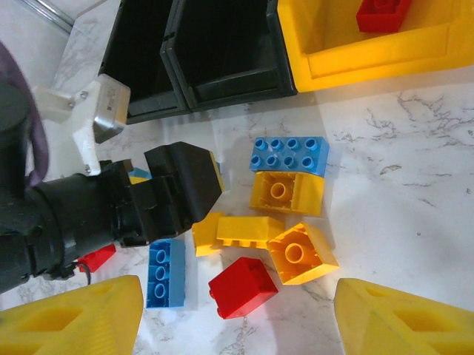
If this image had been mistakenly mirrored left-to-right, on which side of the red lego at (243, 287) would the long blue lego at (164, 273) appear, left or right? Format: JSON
Answer:
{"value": "right"}
A horizontal scan of the image sees the long blue lego at (164, 273) before the red lego at (243, 287). At which edge, right or left, does the scan finish? Format: JSON
Answer:
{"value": "right"}
